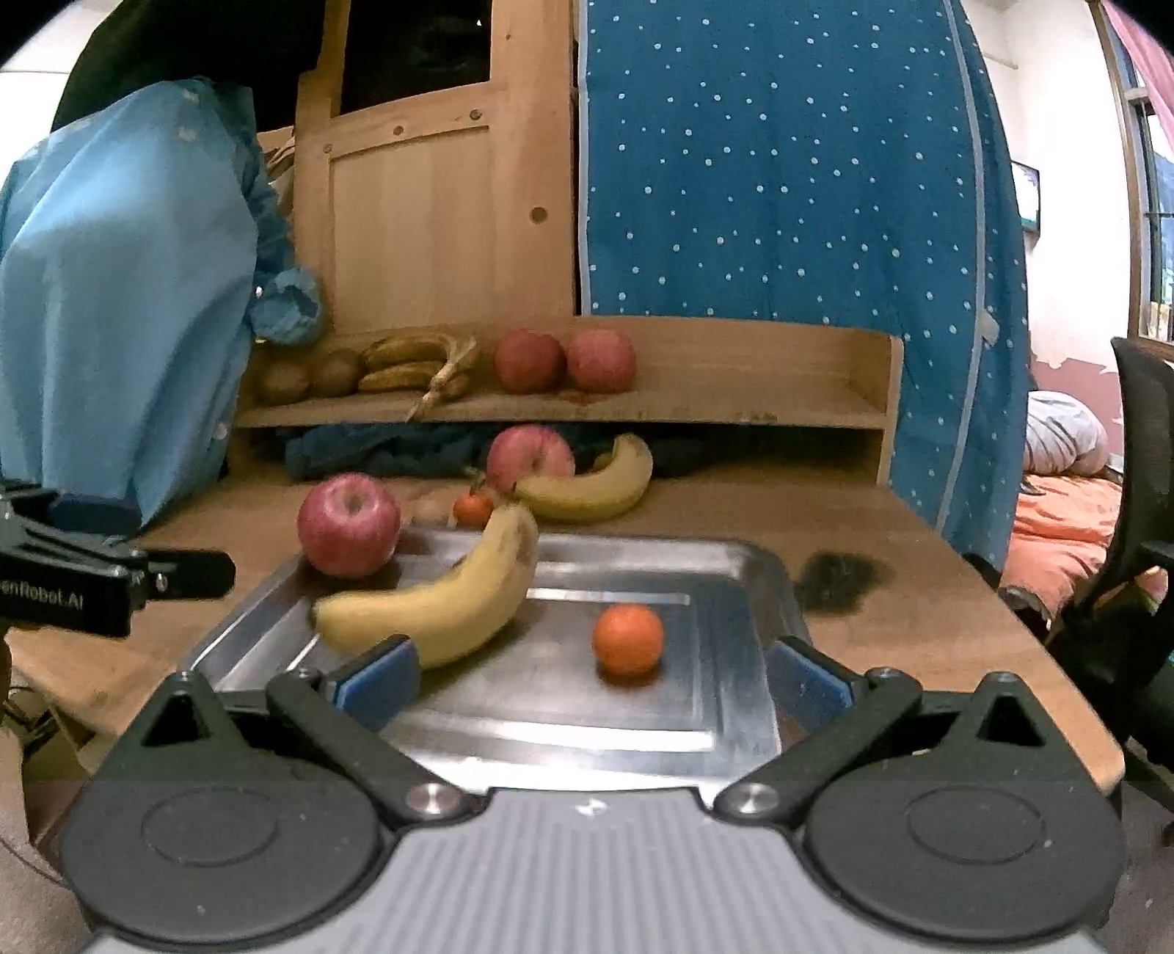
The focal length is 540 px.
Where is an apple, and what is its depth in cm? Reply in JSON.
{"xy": [348, 521], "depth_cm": 29.7}
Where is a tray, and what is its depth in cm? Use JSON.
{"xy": [523, 713], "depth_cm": 21.9}
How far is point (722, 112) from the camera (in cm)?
43.0
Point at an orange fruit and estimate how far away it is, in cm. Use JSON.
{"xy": [629, 634], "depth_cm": 23.6}
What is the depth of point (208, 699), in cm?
6.6
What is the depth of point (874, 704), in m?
0.076
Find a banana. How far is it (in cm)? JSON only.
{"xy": [450, 617], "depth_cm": 23.7}
